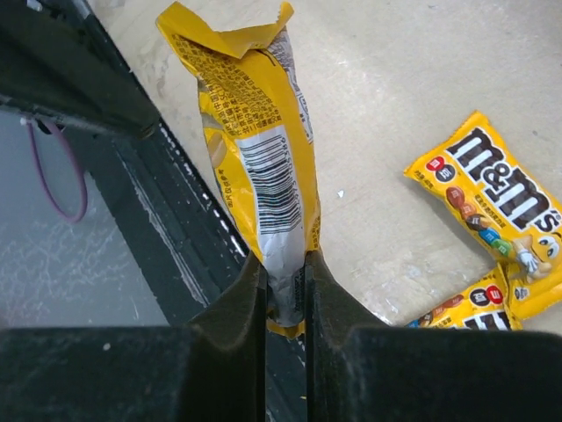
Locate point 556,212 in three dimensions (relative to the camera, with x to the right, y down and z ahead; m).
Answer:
(0.166, 0.001, 0.223)

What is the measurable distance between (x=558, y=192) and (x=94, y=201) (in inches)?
17.05

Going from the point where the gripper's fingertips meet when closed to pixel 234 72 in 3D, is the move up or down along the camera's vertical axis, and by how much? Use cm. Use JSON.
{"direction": "up", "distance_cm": 5.8}

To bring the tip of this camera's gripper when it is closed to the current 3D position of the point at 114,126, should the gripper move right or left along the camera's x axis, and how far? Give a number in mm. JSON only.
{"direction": "left", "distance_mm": 53}

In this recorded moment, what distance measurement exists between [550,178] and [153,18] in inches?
15.65

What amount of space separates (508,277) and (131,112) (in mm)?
234

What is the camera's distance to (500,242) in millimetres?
227

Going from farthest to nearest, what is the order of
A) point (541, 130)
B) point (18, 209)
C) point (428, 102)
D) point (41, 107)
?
point (18, 209), point (428, 102), point (541, 130), point (41, 107)

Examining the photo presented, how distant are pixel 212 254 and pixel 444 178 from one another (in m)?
0.212

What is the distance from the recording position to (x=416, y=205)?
278 mm

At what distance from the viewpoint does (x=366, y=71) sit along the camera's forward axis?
0.299 metres

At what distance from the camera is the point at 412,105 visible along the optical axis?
0.282 m

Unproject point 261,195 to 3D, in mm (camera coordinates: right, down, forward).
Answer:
(-6, -5, 115)

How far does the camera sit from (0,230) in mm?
519

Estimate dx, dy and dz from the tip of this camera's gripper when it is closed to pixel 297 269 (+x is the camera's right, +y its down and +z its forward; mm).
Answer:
(3, 1, -30)

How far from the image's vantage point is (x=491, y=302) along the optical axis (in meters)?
0.235

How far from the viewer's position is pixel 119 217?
0.411 m

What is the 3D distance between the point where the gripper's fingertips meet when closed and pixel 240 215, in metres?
0.037

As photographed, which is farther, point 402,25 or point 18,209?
point 18,209

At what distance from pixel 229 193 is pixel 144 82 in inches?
13.59

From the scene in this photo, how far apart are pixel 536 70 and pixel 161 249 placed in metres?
0.345

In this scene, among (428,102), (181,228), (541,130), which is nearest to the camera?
(541,130)

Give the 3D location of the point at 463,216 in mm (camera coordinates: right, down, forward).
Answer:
(117, 4, 240)

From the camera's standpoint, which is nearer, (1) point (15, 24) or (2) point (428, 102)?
(1) point (15, 24)

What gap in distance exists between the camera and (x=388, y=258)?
286 mm

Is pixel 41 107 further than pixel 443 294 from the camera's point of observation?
No

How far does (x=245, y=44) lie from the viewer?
118 millimetres
